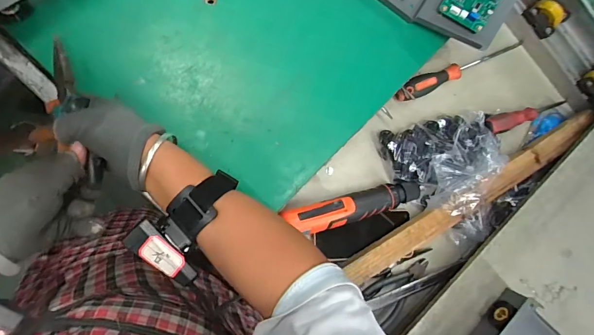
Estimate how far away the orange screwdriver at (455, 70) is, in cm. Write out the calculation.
Opposite edges: (392, 97), (523, 41)
Real size across the line of sight: about 22.1 cm
Apparent size = sqrt((523 - 392)^2 + (97 - 41)^2) = 142 px
Focal length: about 370 px
Distance from the camera = focal length * real size / apparent size = 370 * 22.1 / 142 = 57.6 cm
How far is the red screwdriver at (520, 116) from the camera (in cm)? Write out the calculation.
Opposite edges: (485, 117), (565, 102)
Real size across the line of sight: about 12.9 cm
Apparent size = sqrt((565 - 485)^2 + (117 - 102)^2) = 81 px
Distance from the camera = focal length * real size / apparent size = 370 * 12.9 / 81 = 58.9 cm
